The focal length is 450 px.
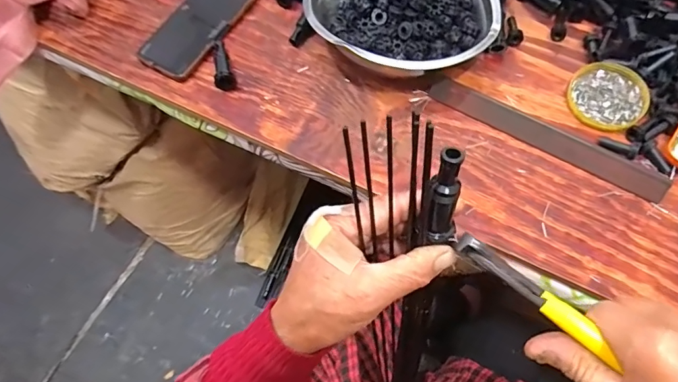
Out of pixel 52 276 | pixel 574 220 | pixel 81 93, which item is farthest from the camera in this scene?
pixel 52 276

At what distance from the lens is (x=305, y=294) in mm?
273

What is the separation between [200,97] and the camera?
56.7 centimetres

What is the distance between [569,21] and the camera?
558mm

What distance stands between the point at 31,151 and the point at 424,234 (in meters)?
1.11

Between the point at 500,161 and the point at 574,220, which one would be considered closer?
the point at 574,220

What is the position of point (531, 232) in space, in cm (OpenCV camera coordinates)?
(19.6, 4.2, 43.6)

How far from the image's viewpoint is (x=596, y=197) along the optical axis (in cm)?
44.2

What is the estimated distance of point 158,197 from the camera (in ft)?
3.68

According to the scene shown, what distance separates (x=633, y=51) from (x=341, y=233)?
0.44m

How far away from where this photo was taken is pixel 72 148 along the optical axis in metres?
1.00

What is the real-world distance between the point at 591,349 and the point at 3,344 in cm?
162.7

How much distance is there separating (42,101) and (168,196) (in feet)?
1.01

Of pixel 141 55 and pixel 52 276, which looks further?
pixel 52 276

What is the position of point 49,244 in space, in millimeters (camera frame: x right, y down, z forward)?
(-834, 162, 1387)

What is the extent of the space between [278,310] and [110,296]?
1225mm

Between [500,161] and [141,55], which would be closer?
[500,161]

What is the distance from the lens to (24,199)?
4.552 ft

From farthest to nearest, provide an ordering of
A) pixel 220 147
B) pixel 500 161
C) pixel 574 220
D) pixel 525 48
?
pixel 220 147 → pixel 525 48 → pixel 500 161 → pixel 574 220

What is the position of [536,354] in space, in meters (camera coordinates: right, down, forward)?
(0.111, 0.092, 0.237)

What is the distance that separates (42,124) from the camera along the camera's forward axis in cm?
98.5

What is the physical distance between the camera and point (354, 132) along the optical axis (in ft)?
1.69

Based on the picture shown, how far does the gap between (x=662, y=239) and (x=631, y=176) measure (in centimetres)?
6.9
